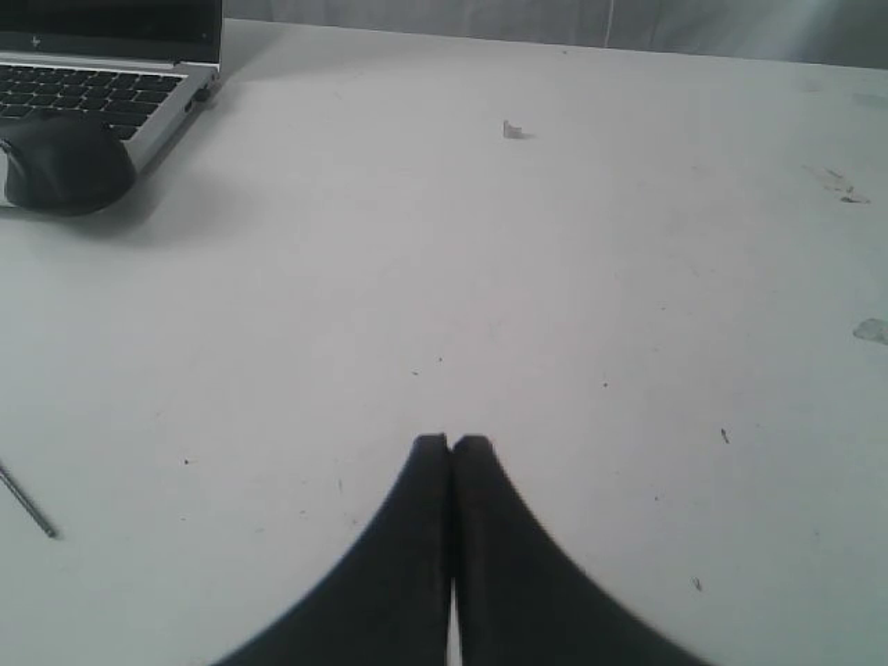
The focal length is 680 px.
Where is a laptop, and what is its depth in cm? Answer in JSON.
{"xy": [128, 63], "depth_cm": 52.2}
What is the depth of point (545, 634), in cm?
6.3
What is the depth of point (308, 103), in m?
0.54
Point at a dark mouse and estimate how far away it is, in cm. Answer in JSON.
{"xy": [70, 167], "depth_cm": 36.7}
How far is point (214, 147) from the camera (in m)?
0.48
